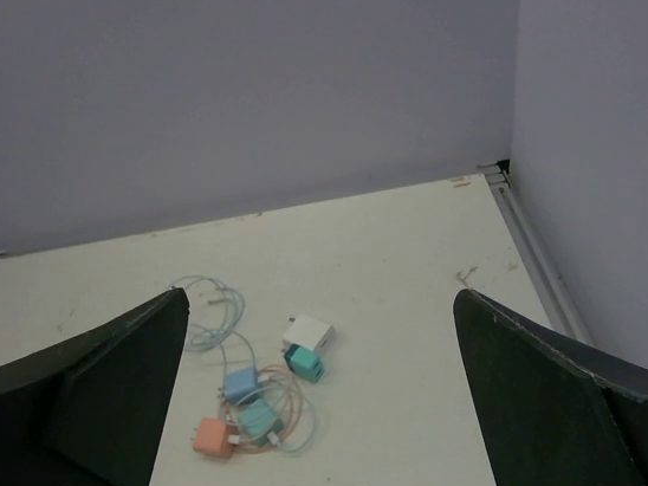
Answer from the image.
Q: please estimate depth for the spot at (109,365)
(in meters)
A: 0.096 meters
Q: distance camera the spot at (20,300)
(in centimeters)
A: 90.9 centimeters
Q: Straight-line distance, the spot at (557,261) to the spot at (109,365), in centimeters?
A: 75.2 centimeters
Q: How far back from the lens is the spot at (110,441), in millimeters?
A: 97 millimeters
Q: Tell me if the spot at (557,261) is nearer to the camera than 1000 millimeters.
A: yes
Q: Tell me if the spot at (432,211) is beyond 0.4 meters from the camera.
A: yes
